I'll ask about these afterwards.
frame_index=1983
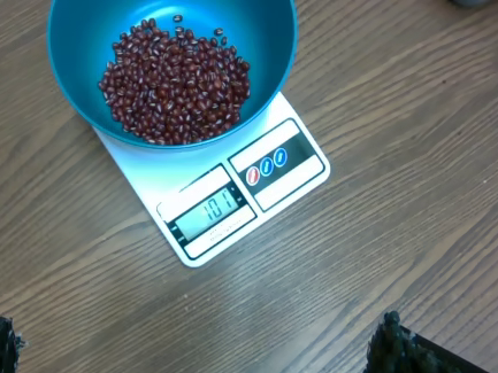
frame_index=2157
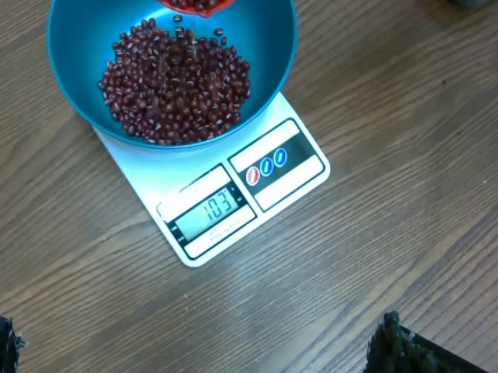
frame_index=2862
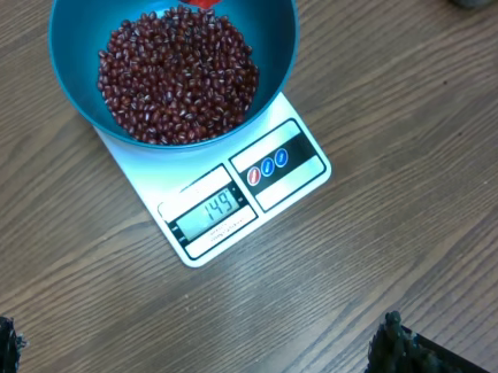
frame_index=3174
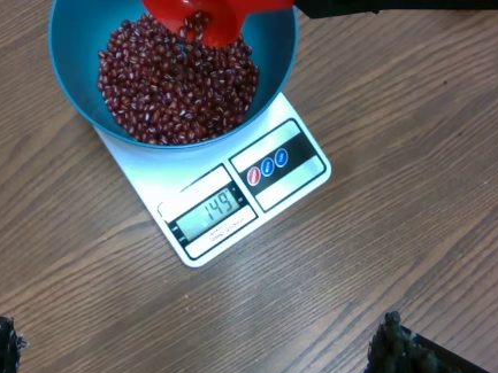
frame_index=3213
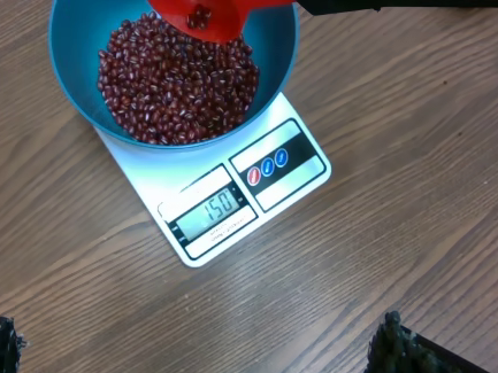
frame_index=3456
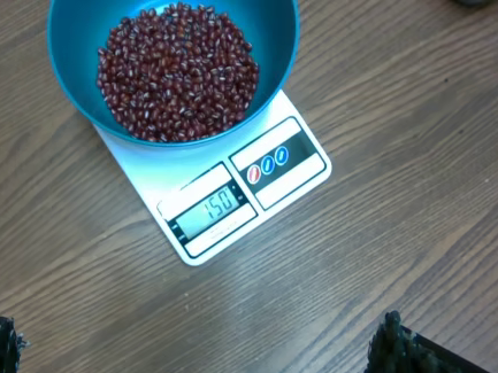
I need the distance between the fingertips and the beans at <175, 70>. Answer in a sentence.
The beans at <175, 70> are 24.1 cm away.

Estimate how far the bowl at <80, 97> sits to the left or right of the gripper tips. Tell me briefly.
Maybe 8.4 cm to the left.

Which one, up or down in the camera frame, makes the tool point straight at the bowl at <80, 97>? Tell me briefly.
Up, as the camera sees it.

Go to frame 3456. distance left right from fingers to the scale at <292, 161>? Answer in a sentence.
It comes to 7.8 cm to the right.

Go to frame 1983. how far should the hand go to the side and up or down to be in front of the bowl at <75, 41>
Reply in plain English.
9.2 cm to the left and 6.2 cm up to line up with the bowl at <75, 41>.

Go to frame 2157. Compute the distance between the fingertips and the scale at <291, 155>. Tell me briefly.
25.1 cm away.

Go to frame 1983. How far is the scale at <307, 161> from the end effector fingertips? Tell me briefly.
About 25.5 cm straight-line.

